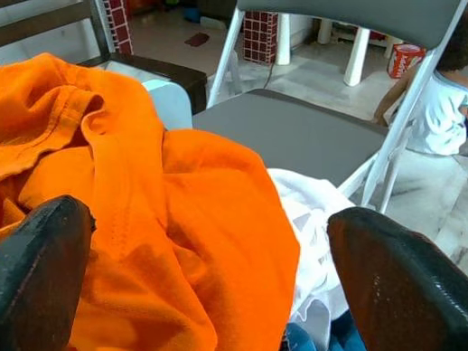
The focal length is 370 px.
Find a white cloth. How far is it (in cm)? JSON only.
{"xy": [439, 131], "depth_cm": 123.8}
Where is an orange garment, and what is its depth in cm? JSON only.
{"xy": [184, 307], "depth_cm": 11.1}
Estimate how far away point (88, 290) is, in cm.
10.9
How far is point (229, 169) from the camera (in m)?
0.200
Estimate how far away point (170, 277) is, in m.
0.117
